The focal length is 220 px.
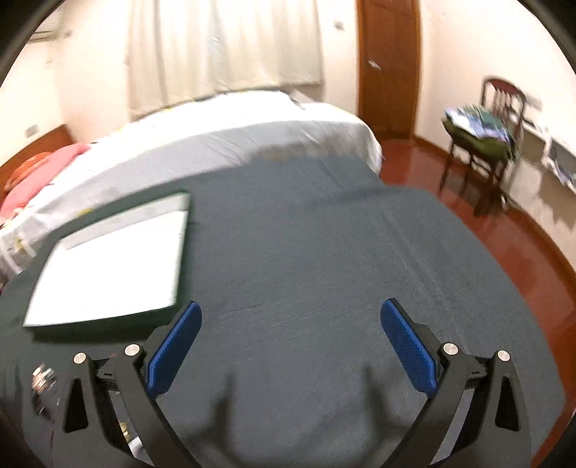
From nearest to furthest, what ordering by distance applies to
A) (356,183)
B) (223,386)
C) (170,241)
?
(223,386), (170,241), (356,183)

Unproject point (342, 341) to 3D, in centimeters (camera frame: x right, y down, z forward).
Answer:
(4.3, 8.3, 16.6)

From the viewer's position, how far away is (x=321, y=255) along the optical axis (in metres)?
0.238

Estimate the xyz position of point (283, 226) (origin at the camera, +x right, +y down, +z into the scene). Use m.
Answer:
(-0.009, -0.018, 0.278)

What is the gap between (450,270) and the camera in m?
0.205

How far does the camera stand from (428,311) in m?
0.175

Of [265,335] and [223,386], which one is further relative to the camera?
[265,335]

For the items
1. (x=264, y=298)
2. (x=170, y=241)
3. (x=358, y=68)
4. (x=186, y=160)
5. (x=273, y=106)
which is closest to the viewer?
(x=264, y=298)

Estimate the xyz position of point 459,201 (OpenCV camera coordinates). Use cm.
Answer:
(125.7, -29.7, 127.3)

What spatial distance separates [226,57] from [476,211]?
2.174 m

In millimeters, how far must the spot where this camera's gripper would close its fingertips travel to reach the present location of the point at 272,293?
81

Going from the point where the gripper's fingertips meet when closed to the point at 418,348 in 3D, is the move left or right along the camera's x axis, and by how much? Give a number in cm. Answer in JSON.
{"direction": "right", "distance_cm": 4.8}

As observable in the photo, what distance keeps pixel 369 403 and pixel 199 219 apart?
0.304 m

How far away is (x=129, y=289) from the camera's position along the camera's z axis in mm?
210

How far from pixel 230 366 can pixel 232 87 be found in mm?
1844

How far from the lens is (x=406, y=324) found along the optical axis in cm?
8.2

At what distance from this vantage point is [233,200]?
13.60 inches

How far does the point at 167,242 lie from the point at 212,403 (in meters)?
0.212

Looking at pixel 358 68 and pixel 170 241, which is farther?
pixel 358 68

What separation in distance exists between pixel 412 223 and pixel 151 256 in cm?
35.0

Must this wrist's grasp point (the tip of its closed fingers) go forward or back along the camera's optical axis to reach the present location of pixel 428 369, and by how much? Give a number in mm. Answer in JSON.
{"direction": "back", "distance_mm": 72}

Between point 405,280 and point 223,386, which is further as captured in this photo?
point 405,280

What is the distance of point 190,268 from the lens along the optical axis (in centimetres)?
23.4

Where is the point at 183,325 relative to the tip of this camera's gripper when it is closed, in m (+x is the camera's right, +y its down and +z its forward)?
(-0.051, 0.002, -0.041)

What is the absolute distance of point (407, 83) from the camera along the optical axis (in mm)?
1611

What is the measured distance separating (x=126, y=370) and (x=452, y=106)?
2562 millimetres

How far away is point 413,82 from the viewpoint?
1.605 metres
